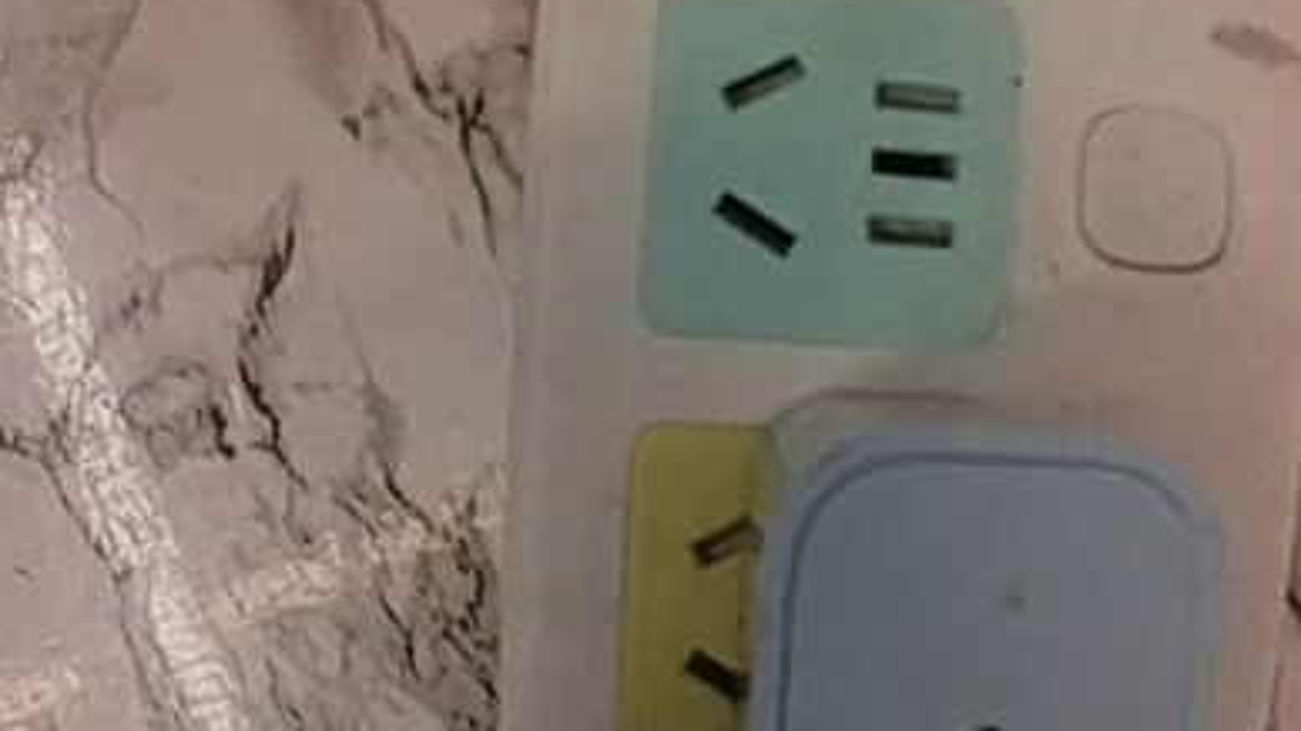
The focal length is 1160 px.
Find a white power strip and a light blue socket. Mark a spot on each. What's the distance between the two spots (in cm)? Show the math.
White power strip: pixel (1151, 330), depth ~ 10.3 cm
Light blue socket: pixel (839, 108), depth ~ 10.2 cm
Difference across the image ~ 3.6 cm
Depth difference = 10.3 - 10.2 = 0.1 cm
Distance = sqrt(difference across the image**2 + depth difference**2) = sqrt(3.6**2 + 0.1**2) = 3.6 cm
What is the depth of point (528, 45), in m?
0.13
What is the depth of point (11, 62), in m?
0.13
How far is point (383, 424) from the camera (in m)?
0.14
